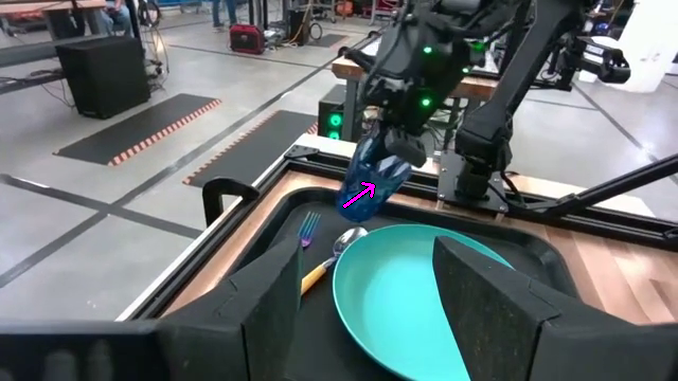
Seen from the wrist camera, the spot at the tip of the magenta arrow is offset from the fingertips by 1.3 in right.
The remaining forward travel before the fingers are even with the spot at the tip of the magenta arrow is 14.2 in.
